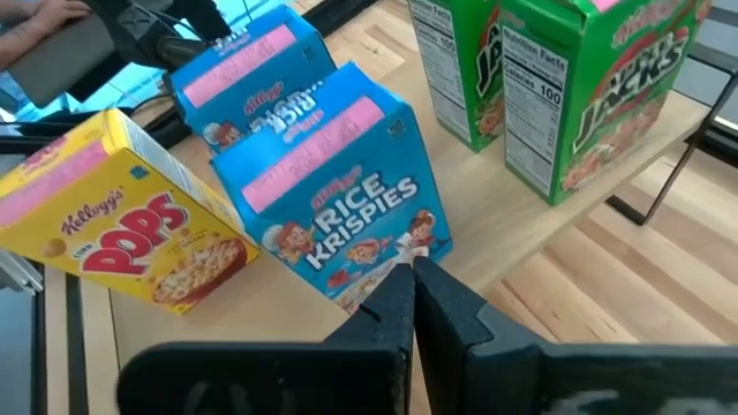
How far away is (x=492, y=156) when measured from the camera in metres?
0.251

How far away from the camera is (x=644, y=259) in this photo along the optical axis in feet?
1.065

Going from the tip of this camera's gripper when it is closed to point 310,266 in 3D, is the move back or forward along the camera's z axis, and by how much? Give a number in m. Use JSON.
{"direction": "forward", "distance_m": 0.047}

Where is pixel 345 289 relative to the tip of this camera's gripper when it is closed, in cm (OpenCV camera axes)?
(-2.5, 2.1, 7.4)

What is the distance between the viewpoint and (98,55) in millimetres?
782

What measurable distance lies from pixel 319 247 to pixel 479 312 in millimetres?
93

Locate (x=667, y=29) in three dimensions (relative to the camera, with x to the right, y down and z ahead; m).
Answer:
(0.116, -0.071, 0.147)

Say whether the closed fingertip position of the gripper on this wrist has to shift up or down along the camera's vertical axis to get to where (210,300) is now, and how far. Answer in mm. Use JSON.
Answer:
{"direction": "down", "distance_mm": 46}

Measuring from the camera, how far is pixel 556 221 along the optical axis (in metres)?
0.216

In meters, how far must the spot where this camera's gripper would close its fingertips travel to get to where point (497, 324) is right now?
0.045

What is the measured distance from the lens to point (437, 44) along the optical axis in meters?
0.203

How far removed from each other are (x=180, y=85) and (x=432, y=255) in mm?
154

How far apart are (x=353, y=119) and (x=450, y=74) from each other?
108 millimetres

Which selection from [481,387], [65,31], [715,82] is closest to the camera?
[481,387]

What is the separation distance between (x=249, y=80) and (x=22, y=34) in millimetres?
1085

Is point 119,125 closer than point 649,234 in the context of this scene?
Yes

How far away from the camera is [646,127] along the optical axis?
20.6 centimetres

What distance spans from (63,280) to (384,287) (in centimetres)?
65.2

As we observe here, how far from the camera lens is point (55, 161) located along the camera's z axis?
6.84 inches

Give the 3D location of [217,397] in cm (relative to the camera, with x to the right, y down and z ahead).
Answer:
(-1.5, 1.8, 3.6)

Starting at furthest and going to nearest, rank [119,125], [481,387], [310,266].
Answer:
[119,125] > [310,266] > [481,387]

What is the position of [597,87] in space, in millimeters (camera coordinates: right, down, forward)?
(91, -49, 151)

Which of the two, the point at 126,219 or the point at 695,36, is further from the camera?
the point at 126,219

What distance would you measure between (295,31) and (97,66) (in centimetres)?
85.8

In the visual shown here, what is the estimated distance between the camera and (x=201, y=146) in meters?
0.603

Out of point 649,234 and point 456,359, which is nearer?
point 456,359

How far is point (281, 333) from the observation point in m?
0.232
